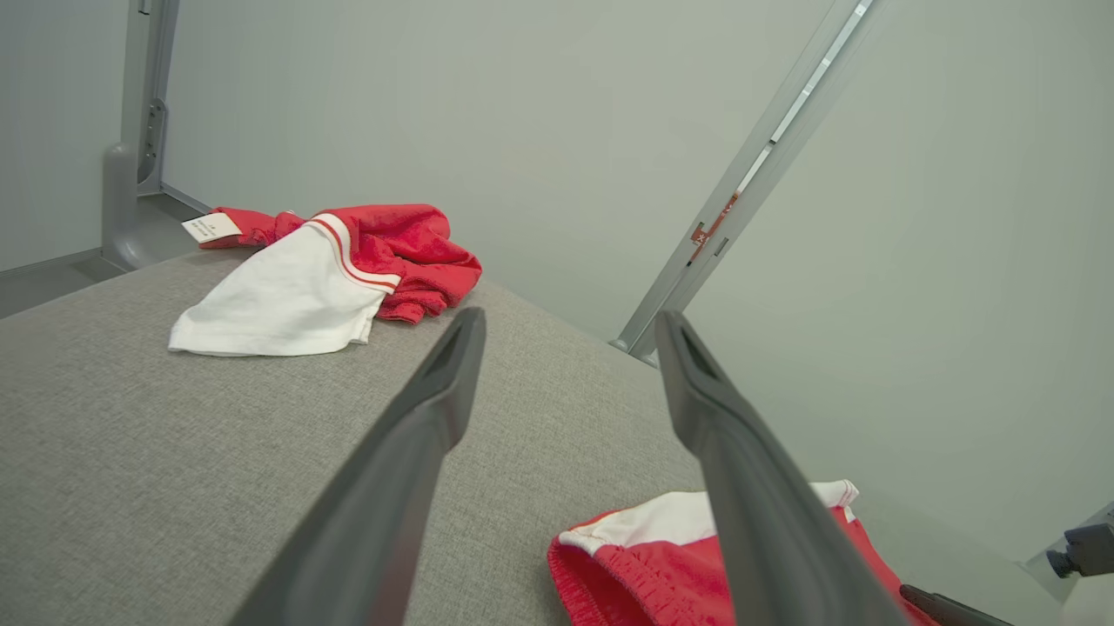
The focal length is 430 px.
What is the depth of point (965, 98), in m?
0.585
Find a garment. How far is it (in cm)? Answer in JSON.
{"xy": [353, 266], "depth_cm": 32.0}
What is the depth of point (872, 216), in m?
0.662
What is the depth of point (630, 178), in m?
0.706
